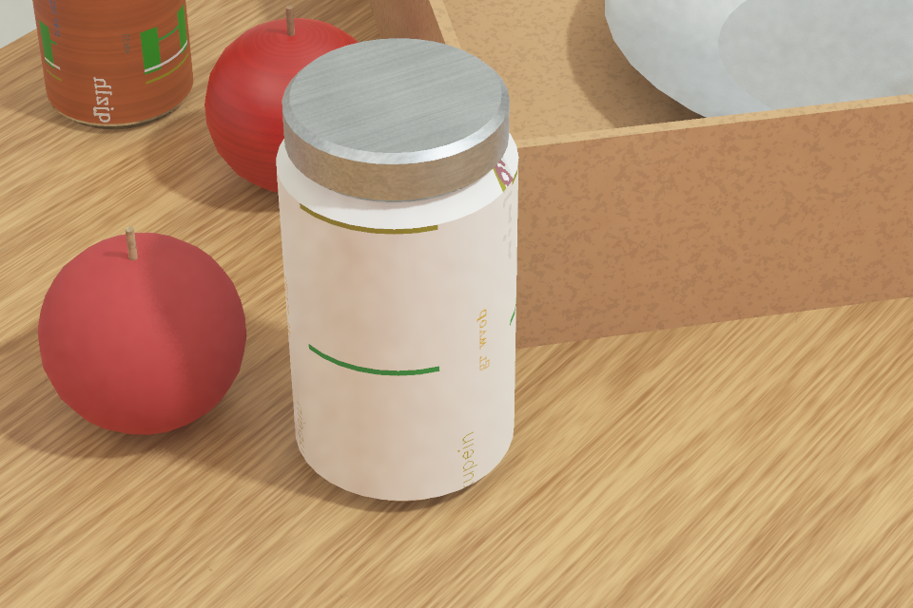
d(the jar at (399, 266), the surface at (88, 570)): 12.6 centimeters
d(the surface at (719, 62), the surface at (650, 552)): 24.8 centimeters
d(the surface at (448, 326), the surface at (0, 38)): 160.6 centimeters
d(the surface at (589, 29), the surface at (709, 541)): 27.1 centimeters
